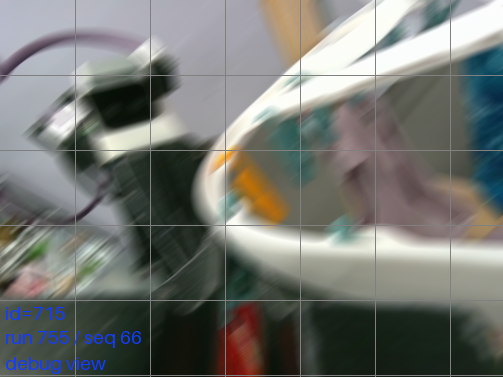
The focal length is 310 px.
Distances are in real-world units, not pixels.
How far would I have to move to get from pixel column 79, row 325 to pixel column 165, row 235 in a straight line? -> 16.1 centimetres.
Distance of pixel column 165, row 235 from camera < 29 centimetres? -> Yes.
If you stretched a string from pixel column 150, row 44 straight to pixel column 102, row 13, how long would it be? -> 67.1 centimetres.
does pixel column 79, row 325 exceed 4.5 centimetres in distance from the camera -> No.
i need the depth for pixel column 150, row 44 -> 19.5 centimetres.
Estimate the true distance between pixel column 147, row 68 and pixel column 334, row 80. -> 11.5 centimetres.
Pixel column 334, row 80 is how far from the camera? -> 16.7 centimetres.
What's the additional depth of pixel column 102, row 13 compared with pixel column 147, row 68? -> 52.0 centimetres.
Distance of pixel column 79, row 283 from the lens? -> 91.5 centimetres.
